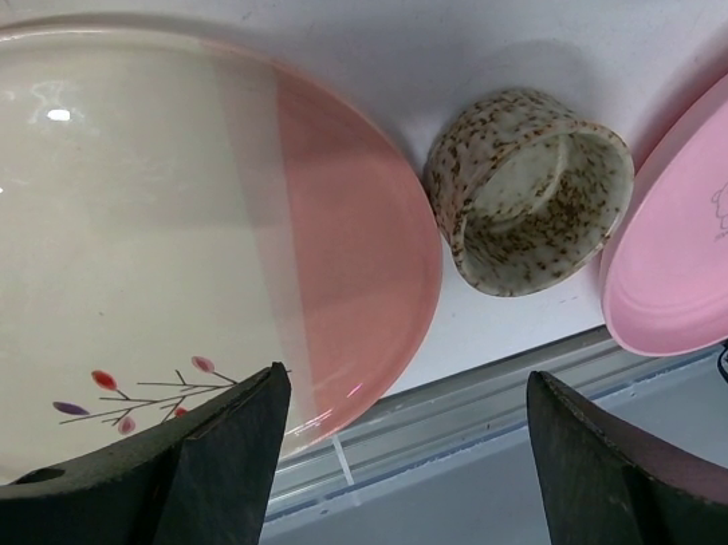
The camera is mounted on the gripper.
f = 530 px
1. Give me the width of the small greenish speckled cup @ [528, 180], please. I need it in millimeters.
77mm.
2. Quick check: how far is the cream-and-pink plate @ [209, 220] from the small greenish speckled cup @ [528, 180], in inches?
4.9in.
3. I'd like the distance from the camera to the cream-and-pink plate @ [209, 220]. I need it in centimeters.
17.7cm.
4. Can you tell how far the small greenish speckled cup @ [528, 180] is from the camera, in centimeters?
21.5cm.
